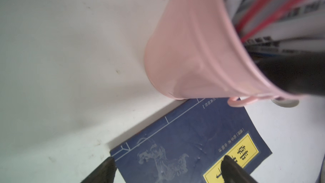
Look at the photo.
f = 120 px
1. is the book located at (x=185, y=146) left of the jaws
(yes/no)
No
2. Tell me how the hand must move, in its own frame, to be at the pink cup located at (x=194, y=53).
Right: 1.3 cm, up: 7.8 cm, forward: 0.3 cm
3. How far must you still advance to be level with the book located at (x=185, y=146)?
4.4 cm
